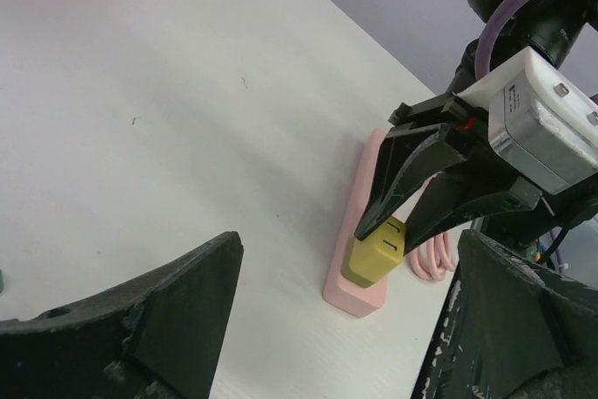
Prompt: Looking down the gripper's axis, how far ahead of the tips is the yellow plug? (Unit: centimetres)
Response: 5 cm

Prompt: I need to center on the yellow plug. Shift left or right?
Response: right

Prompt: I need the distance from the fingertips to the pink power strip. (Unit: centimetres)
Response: 15 cm

